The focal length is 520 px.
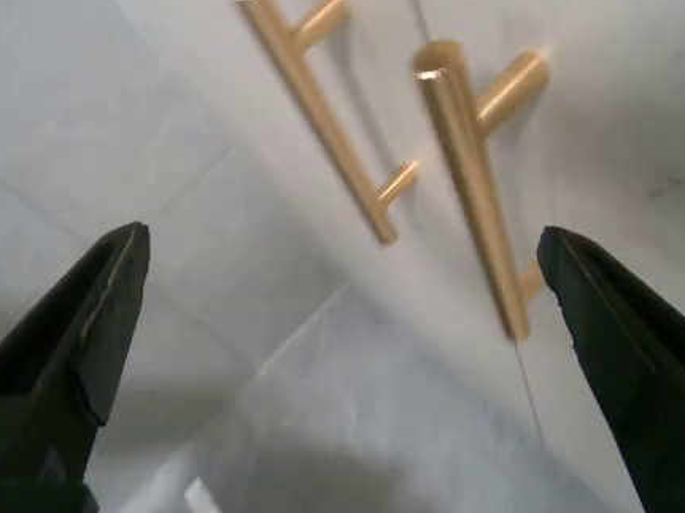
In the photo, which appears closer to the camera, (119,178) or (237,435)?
(119,178)

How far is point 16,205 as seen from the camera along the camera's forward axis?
1.813ft

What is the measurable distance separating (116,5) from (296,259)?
460mm

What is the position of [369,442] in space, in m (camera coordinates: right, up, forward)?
(0.041, -0.286, 0.802)

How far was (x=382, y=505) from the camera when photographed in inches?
29.52

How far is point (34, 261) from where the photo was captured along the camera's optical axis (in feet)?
1.95

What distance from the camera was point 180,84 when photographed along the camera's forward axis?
598mm

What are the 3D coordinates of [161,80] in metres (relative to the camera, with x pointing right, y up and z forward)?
(-0.208, 0.203, 0.583)

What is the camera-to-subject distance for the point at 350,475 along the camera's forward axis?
79.1 centimetres

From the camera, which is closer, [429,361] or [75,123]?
[75,123]

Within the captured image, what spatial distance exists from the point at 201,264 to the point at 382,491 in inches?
16.62

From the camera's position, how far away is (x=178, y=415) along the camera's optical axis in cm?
87.7

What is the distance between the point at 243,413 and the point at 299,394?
114mm

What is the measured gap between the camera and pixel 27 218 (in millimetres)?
566

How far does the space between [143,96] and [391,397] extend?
22.04 inches

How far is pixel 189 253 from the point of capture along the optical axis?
0.72 m

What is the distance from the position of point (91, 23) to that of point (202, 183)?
9.19 inches

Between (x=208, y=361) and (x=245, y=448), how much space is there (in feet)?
0.55

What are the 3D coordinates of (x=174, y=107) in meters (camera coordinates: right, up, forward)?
(-0.201, 0.178, 0.606)

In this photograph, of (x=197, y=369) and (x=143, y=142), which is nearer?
(x=143, y=142)

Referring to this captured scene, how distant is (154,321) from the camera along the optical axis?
747 millimetres
